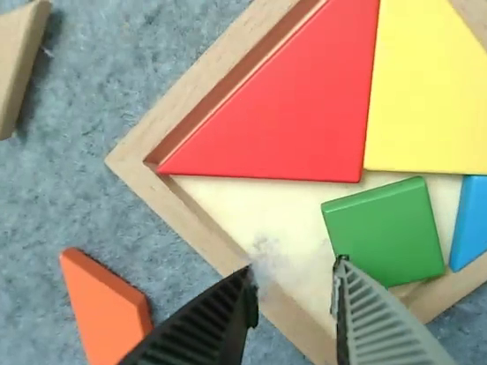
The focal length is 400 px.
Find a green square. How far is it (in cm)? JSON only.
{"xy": [383, 225], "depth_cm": 13.4}
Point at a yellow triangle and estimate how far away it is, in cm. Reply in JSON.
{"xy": [447, 114], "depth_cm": 12.3}
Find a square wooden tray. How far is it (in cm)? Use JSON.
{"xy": [224, 216], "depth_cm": 14.4}
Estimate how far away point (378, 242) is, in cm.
13.6
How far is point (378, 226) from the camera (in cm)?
13.4
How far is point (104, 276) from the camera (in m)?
0.150
